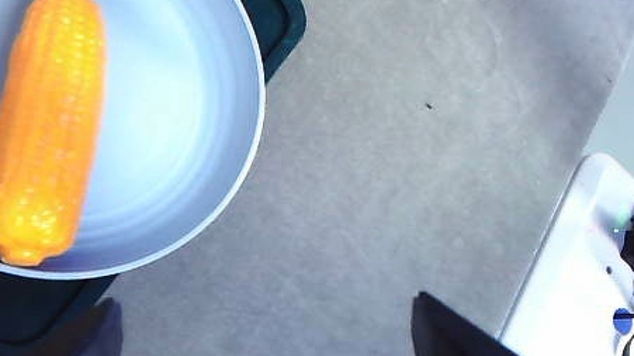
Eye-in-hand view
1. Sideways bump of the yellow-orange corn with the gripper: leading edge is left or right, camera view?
Left.
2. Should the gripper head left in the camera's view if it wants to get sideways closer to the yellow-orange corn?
Yes.
